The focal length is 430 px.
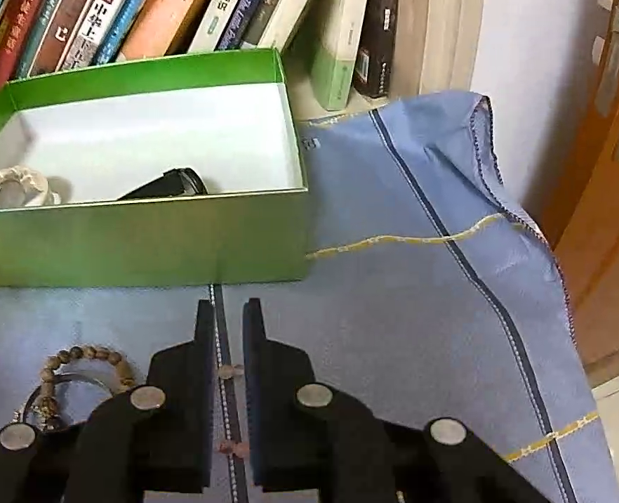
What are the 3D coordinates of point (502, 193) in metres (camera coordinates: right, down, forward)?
(0.147, -0.039, 0.302)

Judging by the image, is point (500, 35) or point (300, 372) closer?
point (300, 372)

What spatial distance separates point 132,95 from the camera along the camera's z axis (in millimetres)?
362

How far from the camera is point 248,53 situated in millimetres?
352

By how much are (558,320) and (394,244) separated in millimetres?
126

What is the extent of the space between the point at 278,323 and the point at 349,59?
0.876ft

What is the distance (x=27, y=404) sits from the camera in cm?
19.8

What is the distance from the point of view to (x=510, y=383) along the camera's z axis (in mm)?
219

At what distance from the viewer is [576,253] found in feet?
1.400

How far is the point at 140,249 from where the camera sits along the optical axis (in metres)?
0.235

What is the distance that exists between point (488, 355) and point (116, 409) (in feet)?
0.705

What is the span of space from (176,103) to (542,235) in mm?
336

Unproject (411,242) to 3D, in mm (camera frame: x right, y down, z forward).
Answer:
(72, -5, 298)

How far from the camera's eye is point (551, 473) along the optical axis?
0.184 metres

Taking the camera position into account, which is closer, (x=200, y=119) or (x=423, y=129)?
(x=423, y=129)

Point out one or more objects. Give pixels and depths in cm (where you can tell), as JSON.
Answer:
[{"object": "brown bead bracelet", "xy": [88, 371]}, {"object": "green box", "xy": [112, 245], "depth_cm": 23.0}, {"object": "black watch", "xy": [172, 183], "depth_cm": 29.3}, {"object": "white bracelet", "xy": [26, 180]}]

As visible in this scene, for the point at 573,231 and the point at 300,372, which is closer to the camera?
the point at 300,372

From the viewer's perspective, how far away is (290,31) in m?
0.348
